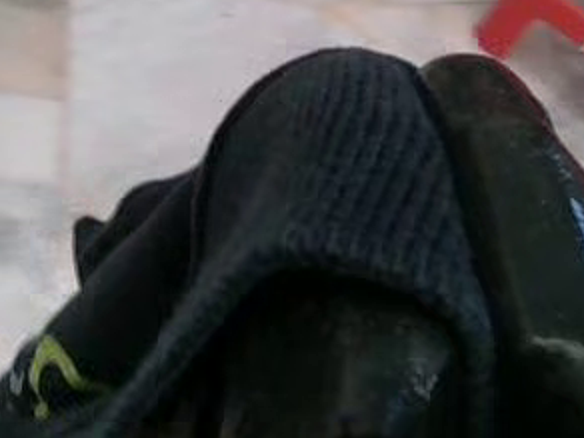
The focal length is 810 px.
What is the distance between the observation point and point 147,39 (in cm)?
95.9

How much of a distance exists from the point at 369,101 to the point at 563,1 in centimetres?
91.7

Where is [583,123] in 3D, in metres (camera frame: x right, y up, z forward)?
(0.354, 0.117, 0.977)

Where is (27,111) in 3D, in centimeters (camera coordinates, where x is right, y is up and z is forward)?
(-29.6, 12.0, 89.3)

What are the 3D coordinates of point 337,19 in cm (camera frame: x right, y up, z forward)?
(5.8, 25.5, 101.4)

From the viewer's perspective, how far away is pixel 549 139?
0.249 feet

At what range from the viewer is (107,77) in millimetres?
927

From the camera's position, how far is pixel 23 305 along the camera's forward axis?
2.624ft

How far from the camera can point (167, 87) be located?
0.93m

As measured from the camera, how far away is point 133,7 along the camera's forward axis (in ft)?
3.22

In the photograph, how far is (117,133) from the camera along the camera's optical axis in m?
0.89

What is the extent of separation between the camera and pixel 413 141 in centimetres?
6.7

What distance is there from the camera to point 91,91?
3.003ft
